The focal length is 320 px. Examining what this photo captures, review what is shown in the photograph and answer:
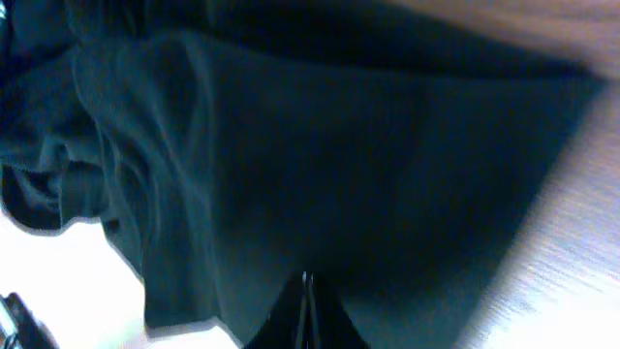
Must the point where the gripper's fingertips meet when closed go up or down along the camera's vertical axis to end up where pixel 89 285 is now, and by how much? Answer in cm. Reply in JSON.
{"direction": "down", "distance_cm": 8.1}

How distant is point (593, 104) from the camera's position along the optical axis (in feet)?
0.293

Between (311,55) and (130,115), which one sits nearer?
(311,55)

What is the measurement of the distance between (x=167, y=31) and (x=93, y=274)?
266mm

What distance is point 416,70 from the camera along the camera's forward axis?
0.113 m

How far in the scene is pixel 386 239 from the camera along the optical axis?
0.122 metres

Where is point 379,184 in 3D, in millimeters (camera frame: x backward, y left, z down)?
(-121, -28, 4)

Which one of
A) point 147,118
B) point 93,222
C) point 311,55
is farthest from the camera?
point 93,222

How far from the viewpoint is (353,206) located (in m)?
0.126

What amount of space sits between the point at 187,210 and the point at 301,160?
0.092 meters

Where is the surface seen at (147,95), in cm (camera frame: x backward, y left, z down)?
(-18.1, 9.2, -4.5)

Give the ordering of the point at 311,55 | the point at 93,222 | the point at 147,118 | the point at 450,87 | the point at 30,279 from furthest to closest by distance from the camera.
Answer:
the point at 30,279 > the point at 93,222 > the point at 147,118 > the point at 311,55 > the point at 450,87

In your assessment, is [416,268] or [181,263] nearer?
[416,268]

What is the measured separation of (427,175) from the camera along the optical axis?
11.2cm

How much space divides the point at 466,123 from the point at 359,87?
1.56 inches

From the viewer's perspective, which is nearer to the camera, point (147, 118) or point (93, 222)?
point (147, 118)

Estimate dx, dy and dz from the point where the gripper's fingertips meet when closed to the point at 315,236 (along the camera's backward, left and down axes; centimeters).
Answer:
(-4.1, -0.4, -0.8)

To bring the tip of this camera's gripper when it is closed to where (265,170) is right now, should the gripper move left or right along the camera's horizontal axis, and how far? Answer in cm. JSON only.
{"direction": "left", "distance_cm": 1.8}

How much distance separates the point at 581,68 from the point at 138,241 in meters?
0.262

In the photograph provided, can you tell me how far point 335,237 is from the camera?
13.1 cm

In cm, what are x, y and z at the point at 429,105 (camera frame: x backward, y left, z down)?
(-10.8, -4.2, -2.3)

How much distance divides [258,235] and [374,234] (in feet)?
0.184

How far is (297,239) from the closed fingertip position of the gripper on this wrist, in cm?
4.5

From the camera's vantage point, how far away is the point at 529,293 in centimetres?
10.6

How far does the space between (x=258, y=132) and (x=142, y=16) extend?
0.108 meters

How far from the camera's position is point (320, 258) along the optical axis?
0.136 metres

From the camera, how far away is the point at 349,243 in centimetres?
12.9
